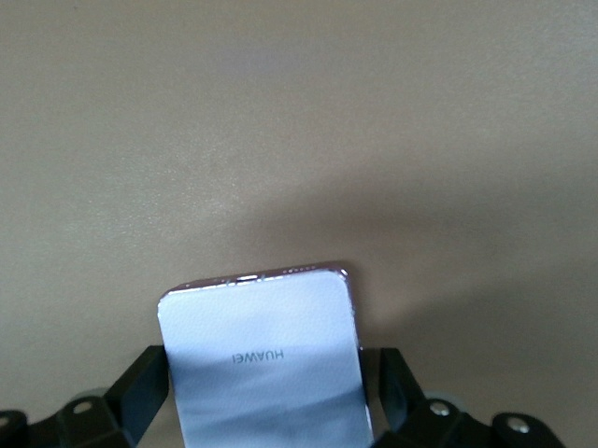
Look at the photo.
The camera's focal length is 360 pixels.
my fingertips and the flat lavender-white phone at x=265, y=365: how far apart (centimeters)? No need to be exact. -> Approximately 3 cm.
